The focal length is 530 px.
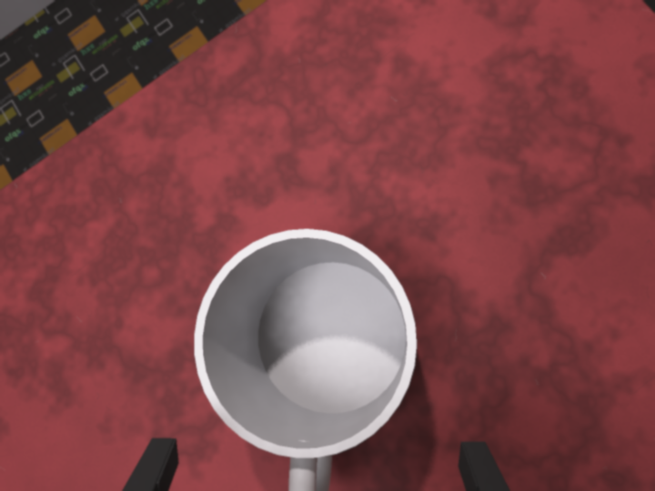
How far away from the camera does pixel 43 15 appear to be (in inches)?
50.33

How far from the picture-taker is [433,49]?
0.28 m

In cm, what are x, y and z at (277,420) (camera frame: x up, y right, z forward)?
(-7.1, -2.1, 21.6)

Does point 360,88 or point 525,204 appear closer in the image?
point 525,204

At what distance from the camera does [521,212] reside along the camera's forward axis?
26.3 centimetres

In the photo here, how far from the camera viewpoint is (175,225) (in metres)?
0.29

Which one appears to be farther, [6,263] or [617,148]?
[6,263]

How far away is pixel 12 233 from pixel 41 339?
0.209 ft

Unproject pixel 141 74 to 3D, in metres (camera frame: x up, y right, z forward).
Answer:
(0.394, -0.427, 1.217)

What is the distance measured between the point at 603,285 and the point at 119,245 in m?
0.25

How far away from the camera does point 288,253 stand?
0.22 metres

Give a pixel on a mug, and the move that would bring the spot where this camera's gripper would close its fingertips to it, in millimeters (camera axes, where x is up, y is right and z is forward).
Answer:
(305, 347), offset (12, -8, 103)

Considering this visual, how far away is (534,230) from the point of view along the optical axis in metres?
0.26

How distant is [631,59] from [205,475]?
0.30 metres

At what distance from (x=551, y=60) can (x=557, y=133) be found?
0.04 meters

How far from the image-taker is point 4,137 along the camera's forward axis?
124.1 centimetres

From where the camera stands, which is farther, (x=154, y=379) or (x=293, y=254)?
(x=154, y=379)

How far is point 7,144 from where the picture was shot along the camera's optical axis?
4.060 ft
